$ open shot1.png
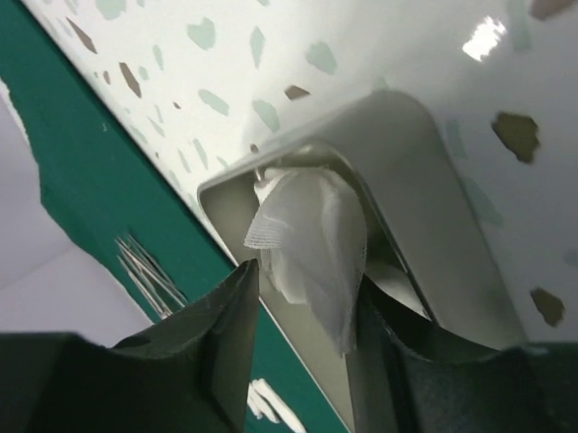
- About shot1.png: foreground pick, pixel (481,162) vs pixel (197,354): Pixel (197,354).
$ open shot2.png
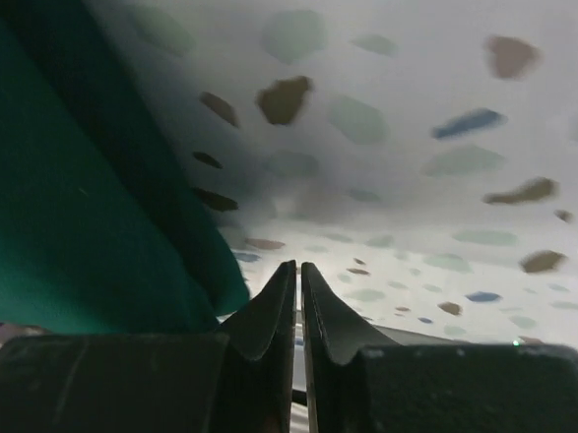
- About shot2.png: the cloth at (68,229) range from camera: 0.086 meters.
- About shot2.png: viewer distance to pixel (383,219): 0.141 meters.
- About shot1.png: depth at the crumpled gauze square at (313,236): 0.105 meters.
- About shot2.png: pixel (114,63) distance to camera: 0.102 meters.
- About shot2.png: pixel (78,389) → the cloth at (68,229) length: 0.063 meters.
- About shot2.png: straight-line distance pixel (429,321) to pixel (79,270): 0.202 meters.
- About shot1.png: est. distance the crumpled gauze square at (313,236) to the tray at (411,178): 0.030 meters.
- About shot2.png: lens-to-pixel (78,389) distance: 0.031 meters.
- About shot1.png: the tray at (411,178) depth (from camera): 0.090 meters.
